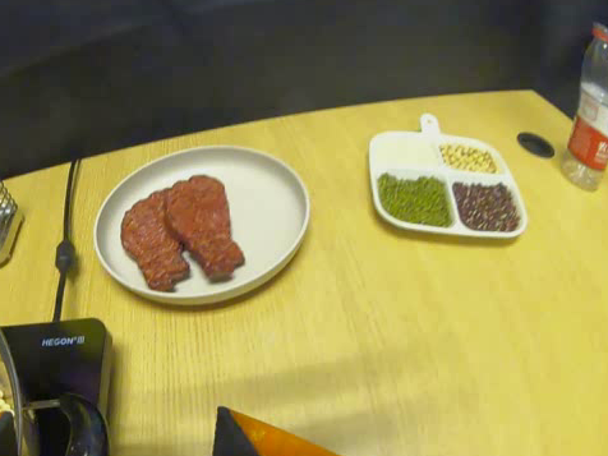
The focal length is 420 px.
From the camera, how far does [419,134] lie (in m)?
0.477

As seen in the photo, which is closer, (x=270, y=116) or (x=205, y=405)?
(x=205, y=405)

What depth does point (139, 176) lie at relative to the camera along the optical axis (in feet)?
1.356

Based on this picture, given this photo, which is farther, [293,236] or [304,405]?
[293,236]

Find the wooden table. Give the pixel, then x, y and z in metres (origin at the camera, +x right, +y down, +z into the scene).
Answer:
(442, 355), at (0.116, 0.102, 0.292)

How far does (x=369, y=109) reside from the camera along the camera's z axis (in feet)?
1.866

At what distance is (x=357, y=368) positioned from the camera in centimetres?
28.7

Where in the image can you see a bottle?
(593, 106)

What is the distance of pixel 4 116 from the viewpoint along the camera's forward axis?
0.423 metres

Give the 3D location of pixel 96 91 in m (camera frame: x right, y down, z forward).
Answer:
(-0.249, -0.208, 0.454)

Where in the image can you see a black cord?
[65,247]

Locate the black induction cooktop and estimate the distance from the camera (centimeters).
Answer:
(61, 348), 23.5 centimeters

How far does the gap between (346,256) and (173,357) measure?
0.177 m

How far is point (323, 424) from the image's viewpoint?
25.5 cm

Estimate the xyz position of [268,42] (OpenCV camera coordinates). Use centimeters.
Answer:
(-2.2, -26.6, 48.6)

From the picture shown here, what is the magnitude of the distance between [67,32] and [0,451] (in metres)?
0.501

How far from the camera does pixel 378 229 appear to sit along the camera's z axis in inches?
15.40

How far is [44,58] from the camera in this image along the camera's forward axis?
15.57 inches

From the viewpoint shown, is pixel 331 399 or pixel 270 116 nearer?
pixel 331 399

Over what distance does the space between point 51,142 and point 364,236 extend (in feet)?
1.410

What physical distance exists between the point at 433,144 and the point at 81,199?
42.9 centimetres
